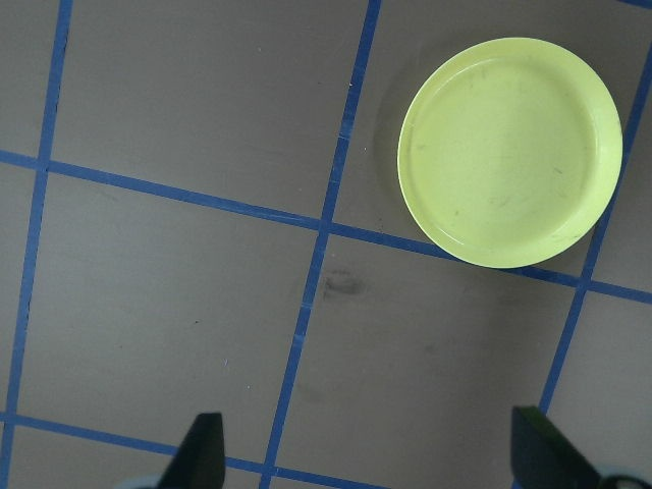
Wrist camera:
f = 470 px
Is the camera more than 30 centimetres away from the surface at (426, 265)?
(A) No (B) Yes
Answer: (B)
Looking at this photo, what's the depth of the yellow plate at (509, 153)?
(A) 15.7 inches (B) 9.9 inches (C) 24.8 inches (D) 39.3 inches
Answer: (A)
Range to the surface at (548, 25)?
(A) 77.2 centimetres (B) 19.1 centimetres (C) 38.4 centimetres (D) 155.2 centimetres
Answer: (C)
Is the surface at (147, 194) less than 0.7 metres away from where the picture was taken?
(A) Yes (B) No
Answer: (A)
